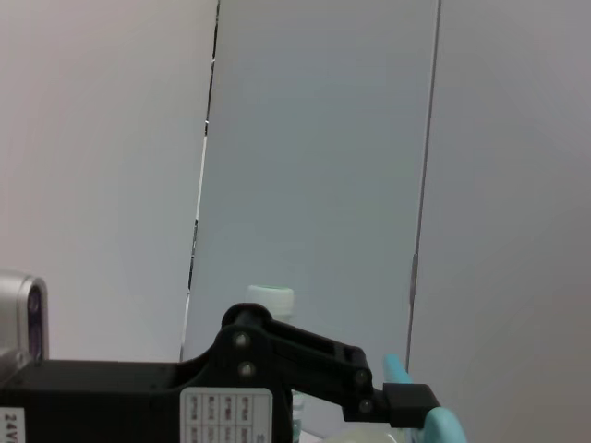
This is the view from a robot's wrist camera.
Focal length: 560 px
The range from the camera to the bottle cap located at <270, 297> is 36.7 centimeters.
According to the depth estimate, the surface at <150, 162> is 79.1 centimeters from the camera.
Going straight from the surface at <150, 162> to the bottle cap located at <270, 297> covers 48.6 centimeters.
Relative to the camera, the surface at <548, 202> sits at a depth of 47.7 centimeters.
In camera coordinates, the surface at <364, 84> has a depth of 63.8 centimeters.
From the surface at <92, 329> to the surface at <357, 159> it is 42.0 centimeters.
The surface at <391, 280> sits 58.3 centimeters from the camera.
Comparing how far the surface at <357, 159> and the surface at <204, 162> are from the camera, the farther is the surface at <204, 162>.
